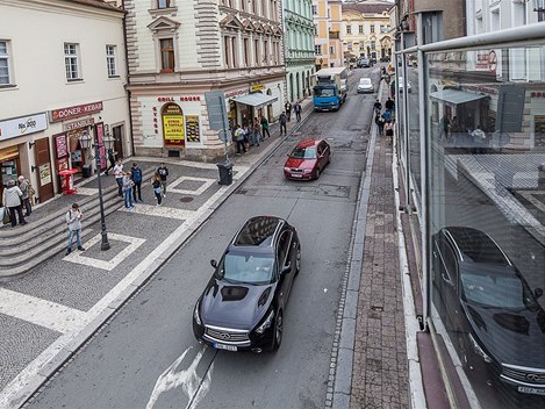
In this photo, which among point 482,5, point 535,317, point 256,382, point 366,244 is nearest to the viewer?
point 535,317

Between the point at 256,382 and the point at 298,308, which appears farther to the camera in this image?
the point at 298,308

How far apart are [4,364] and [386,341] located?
315 inches

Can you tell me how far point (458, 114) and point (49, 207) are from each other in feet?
65.2

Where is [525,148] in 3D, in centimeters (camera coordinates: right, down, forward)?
(104, -23, 213)

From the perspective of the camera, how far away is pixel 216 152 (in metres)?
29.0

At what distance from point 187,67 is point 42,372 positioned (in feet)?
67.9

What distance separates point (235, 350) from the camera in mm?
10324

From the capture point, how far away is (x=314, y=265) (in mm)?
15109

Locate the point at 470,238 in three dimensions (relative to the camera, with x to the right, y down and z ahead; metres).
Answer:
(1.04, 0.18, 2.76)

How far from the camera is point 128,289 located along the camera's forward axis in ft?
46.9

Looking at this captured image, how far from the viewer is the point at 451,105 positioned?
10.2 ft

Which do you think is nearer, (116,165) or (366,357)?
(366,357)

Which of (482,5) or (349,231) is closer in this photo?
(349,231)

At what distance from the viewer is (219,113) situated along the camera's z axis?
2400cm

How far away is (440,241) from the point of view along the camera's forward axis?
3533 millimetres

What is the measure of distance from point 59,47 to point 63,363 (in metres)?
16.3

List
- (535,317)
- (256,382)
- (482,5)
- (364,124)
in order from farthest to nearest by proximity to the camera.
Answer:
(364,124) > (482,5) > (256,382) > (535,317)

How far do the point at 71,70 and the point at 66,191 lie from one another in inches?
230

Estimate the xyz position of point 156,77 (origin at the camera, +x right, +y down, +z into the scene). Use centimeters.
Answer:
(-632, -693, 2887)

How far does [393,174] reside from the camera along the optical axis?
2321 cm

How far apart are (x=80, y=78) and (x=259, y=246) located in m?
16.2

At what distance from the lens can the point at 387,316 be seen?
1192 cm
